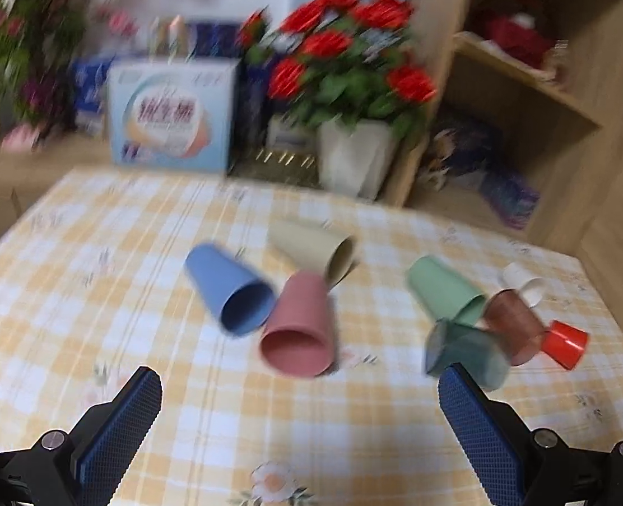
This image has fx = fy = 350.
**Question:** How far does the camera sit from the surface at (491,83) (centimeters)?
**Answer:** 80.2cm

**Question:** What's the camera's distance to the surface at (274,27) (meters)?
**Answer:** 0.759m

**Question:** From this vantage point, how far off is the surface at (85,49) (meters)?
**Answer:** 0.738m

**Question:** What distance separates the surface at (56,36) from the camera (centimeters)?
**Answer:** 65.4cm

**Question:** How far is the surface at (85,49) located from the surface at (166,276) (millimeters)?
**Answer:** 878mm

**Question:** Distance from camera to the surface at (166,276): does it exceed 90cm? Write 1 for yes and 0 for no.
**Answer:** 0

